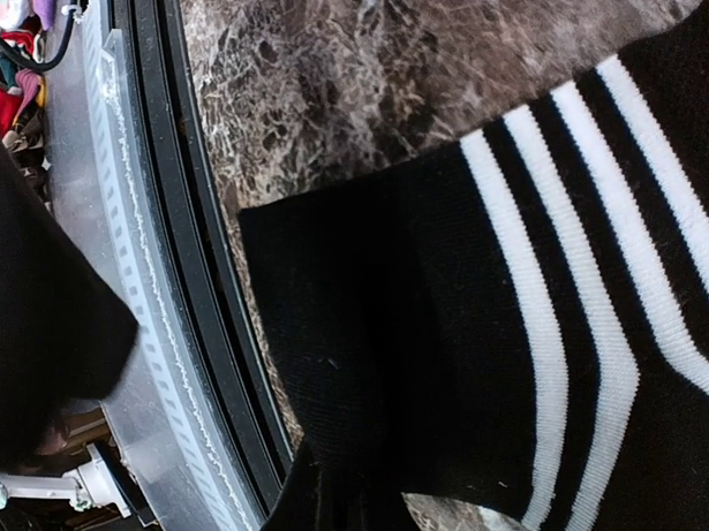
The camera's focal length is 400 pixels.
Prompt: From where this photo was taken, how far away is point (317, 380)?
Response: 2.6 inches

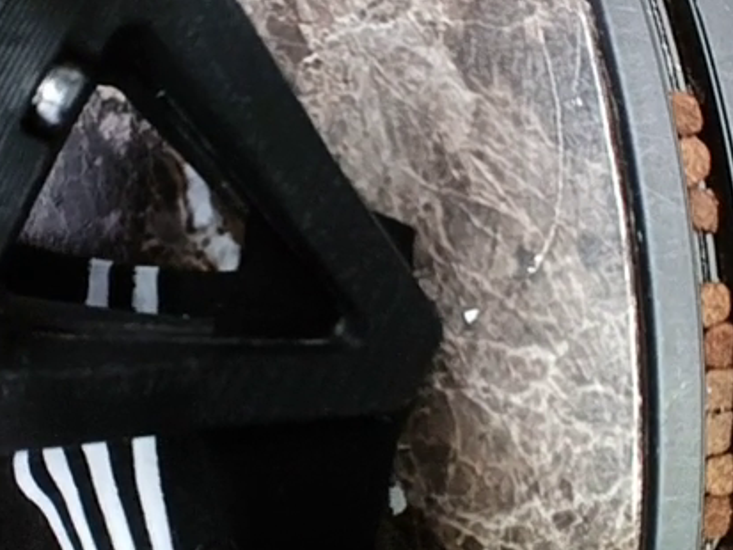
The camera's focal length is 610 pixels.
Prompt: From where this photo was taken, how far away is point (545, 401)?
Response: 3.8 inches

